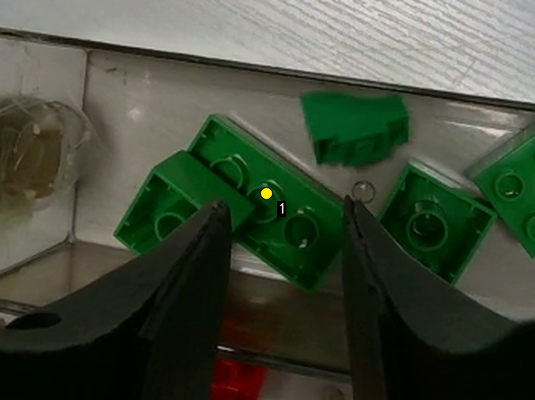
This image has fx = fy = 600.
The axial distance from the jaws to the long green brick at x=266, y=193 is 3.7 cm.
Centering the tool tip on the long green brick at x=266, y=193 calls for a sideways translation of 0.9 cm left.
